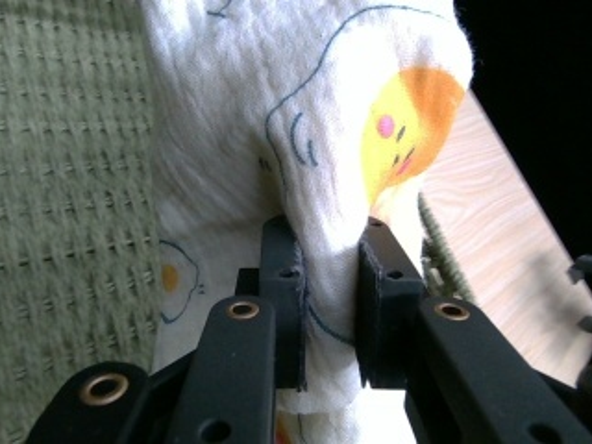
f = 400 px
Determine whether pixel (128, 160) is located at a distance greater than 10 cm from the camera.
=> yes
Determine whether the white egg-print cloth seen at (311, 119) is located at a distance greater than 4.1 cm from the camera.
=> yes
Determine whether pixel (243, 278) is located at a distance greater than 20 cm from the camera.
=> no
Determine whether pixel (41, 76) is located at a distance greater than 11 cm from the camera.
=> yes
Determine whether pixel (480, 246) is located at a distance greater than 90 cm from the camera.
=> no
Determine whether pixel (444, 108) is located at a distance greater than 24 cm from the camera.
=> no
